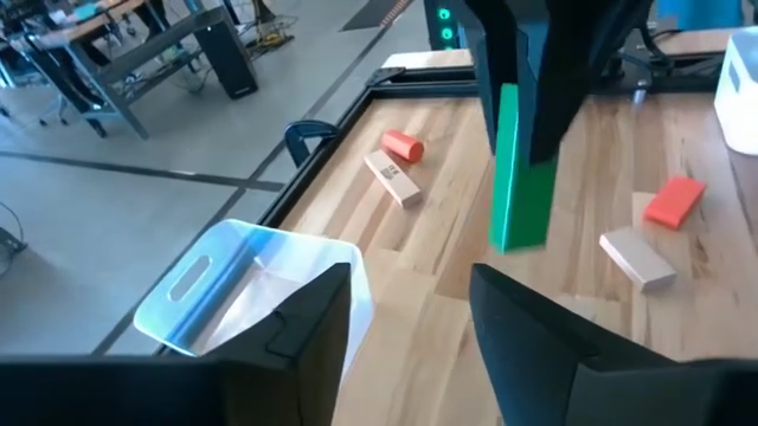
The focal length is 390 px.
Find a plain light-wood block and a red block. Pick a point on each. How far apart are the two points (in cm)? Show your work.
Plain light-wood block: pixel (641, 262), depth ≈ 34.1 cm
Red block: pixel (678, 197), depth ≈ 38.1 cm
Difference across the image ≈ 8.8 cm
Depth difference = 38.1 - 34.1 = 4.0 cm
Distance = sqrt(difference across the image^2 + depth difference^2) = sqrt(8.8^2 + 4.0^2) = 9.7 cm
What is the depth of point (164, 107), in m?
3.751
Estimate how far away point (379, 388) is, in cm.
33.3
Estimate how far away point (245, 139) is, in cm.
283.1
